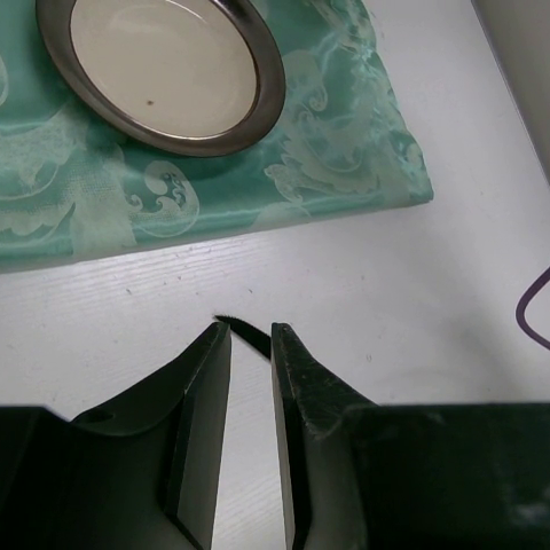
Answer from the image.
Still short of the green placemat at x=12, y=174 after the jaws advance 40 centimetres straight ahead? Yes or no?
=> no
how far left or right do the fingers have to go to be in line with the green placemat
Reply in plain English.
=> 17.7 centimetres left, approximately.
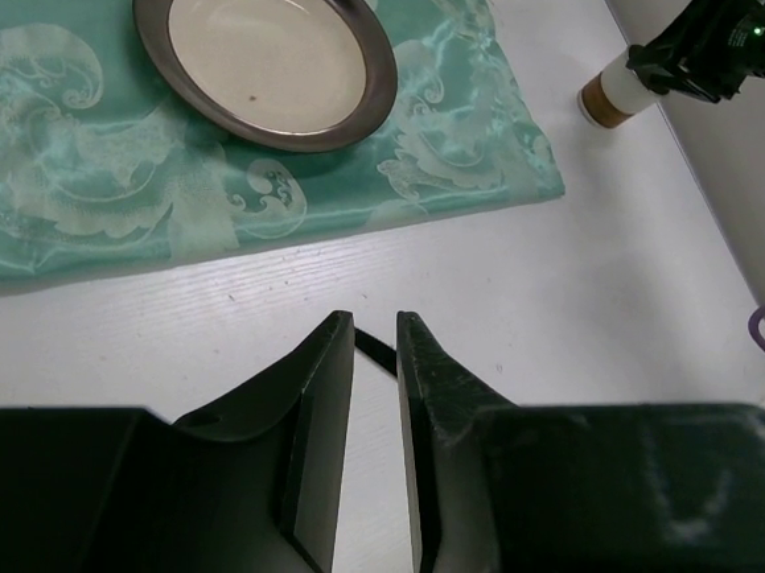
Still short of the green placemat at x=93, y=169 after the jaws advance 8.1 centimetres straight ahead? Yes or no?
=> yes
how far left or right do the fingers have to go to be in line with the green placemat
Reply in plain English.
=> 19.6 centimetres left, approximately.
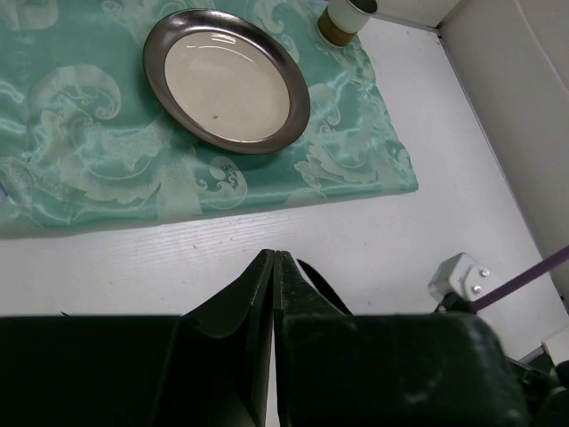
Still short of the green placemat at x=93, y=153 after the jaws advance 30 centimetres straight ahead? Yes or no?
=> no
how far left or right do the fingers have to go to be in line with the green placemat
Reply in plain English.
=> 19.1 centimetres left, approximately.
